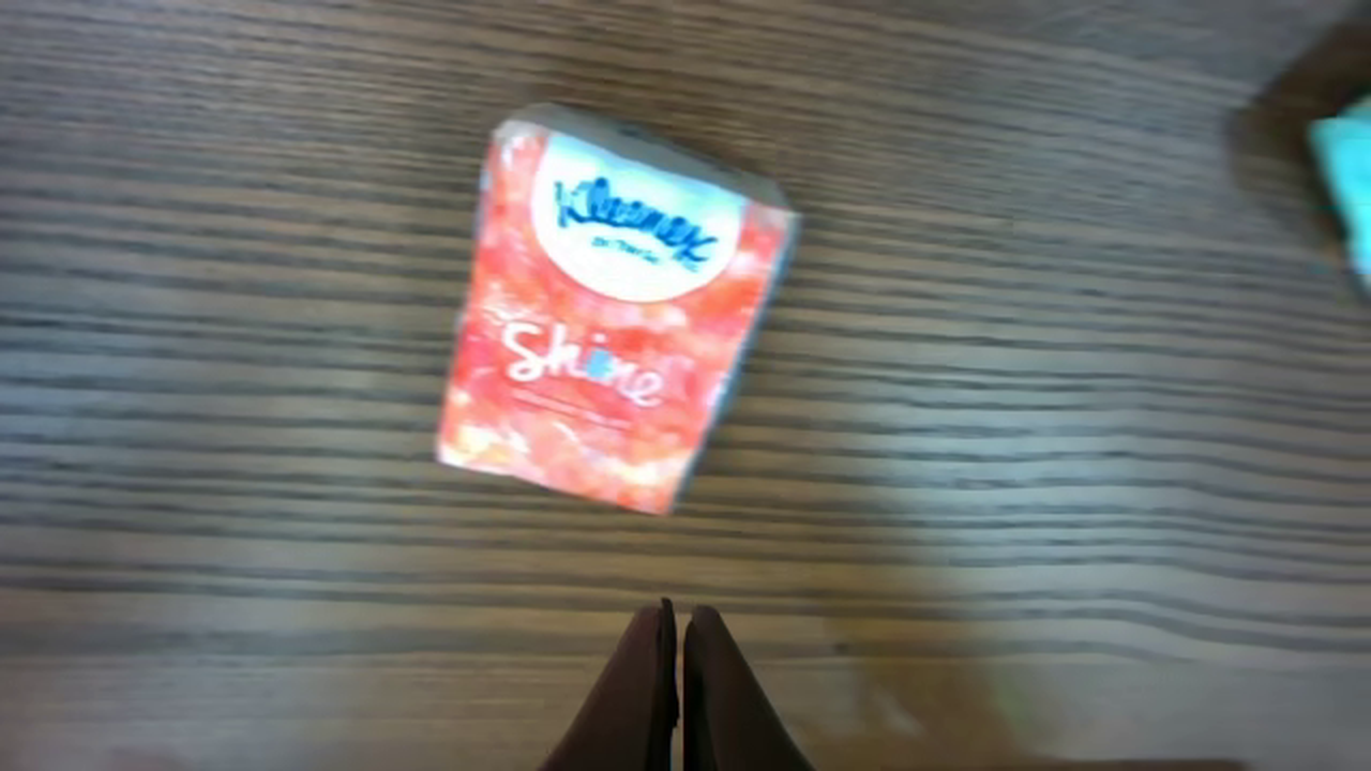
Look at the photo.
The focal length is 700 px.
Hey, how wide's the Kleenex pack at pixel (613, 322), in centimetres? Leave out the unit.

5.4

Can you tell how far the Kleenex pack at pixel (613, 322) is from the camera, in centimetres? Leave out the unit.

13.2

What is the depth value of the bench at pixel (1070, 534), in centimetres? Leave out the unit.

20.6

